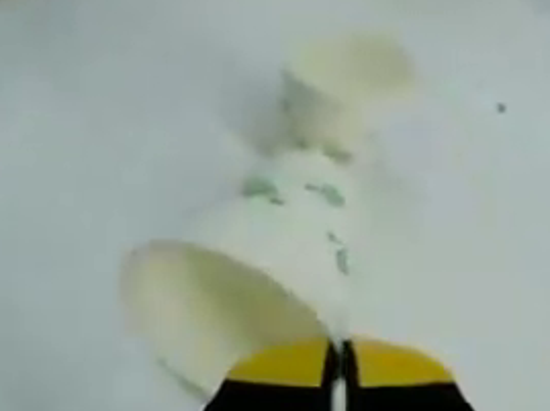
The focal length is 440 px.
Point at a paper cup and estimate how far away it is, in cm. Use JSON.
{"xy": [346, 78], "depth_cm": 21.2}
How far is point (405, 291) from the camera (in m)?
0.215
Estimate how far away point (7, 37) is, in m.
0.319
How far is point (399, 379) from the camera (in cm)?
8.6
